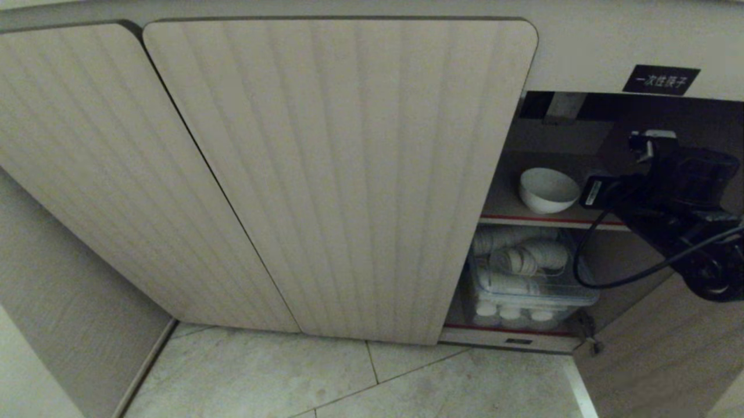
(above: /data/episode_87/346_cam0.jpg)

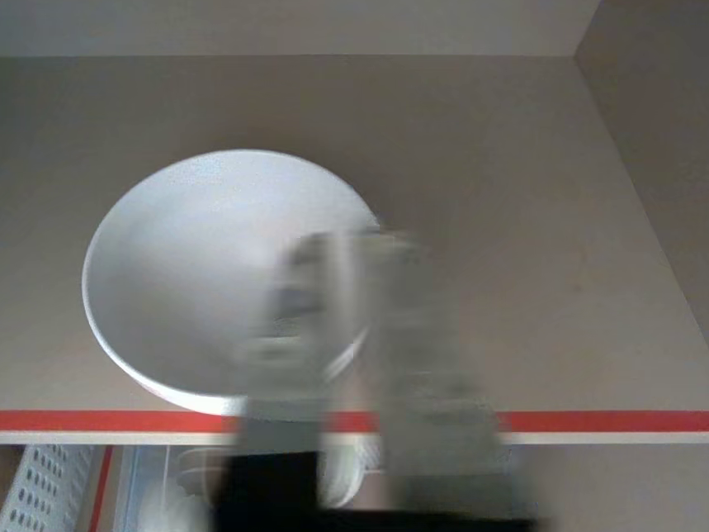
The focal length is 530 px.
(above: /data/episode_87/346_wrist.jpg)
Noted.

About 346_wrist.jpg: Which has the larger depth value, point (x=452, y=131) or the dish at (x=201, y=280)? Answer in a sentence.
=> I'd go with point (x=452, y=131).
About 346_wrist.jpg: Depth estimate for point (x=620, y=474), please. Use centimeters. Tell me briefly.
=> About 33.1 centimetres from the camera.
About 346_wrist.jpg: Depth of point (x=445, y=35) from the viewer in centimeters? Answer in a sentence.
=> I'd say 38.1 centimetres.
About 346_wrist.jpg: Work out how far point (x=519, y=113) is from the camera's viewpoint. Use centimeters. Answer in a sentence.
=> I'd say 36.5 centimetres.
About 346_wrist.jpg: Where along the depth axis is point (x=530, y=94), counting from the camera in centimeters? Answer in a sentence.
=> It's 37.7 centimetres away.
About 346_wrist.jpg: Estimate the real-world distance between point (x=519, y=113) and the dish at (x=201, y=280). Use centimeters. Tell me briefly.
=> Just about 24.1 centimetres.
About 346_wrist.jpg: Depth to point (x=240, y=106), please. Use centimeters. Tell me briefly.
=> Close to 35.1 centimetres.
